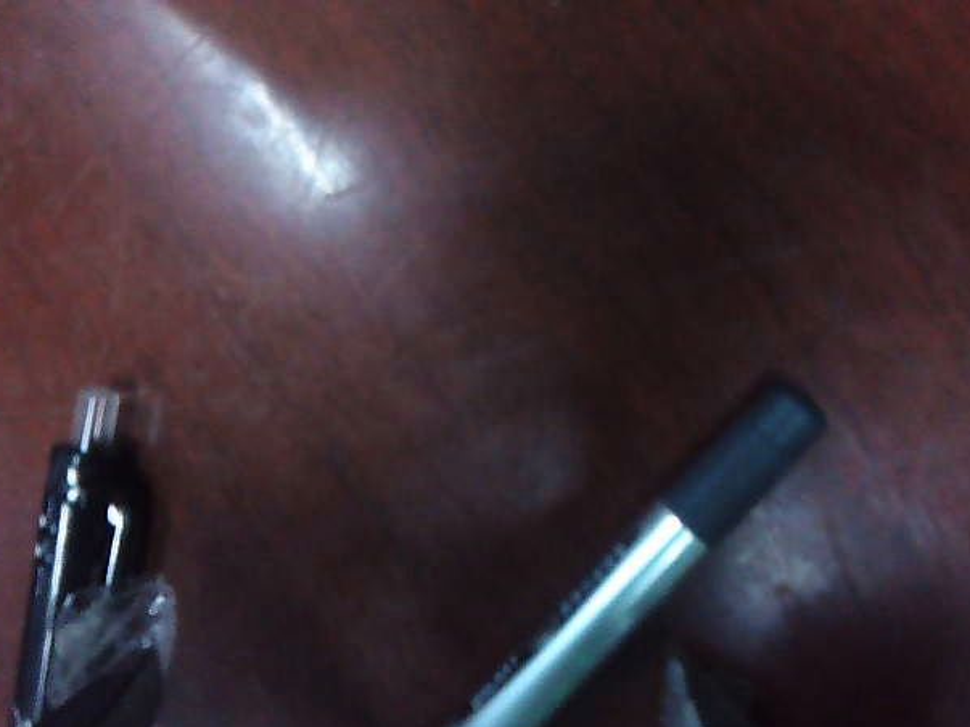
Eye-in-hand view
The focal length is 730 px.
With respect to the fingers, the banded pen at [628, 595] is located on the right.
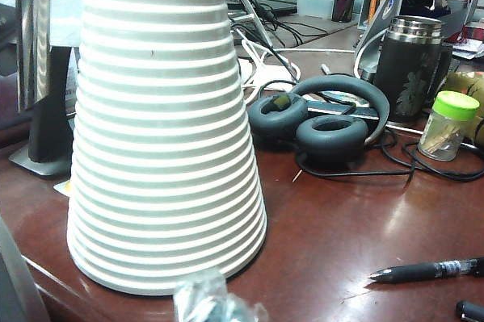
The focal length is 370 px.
With respect to the fingers, the big ribbed white cone at [161, 136] is located on the left.
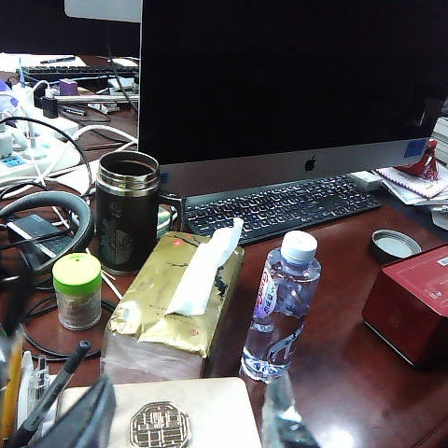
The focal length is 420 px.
With respect to the fingers, the tissue pack at [170, 294] is located on the left.
